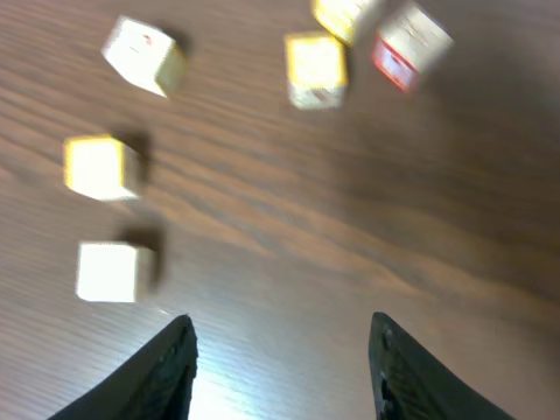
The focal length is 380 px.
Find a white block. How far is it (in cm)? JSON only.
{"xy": [113, 272], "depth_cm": 21.3}
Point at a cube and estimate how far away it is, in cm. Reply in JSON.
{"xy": [316, 62], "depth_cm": 22.5}
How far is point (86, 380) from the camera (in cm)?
23.2
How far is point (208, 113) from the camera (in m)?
0.256
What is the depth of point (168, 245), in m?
0.243
